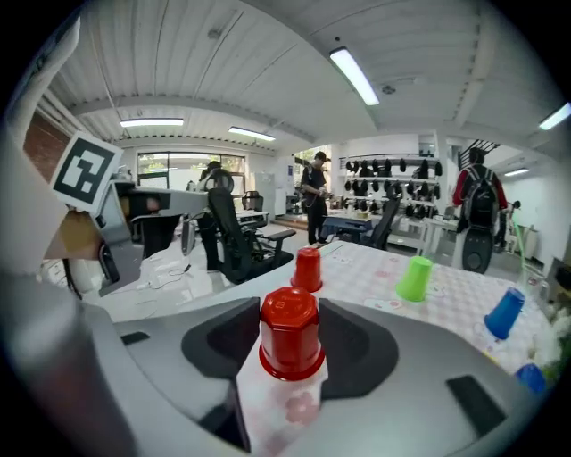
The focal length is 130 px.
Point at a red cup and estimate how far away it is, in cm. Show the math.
Position in the image: (306, 278)
Endpoints: (296, 266), (319, 272)
Size in pixels = sqrt((319 - 296)^2 + (272 - 266)^2) = 24 px
Real size ≈ 4.8 cm
Distance from the camera = focal length * real size / size in pixels = 130 * 4.8 / 24 = 26.0 cm
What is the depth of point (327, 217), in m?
2.211
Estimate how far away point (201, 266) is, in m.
2.023
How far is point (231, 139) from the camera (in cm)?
356.6
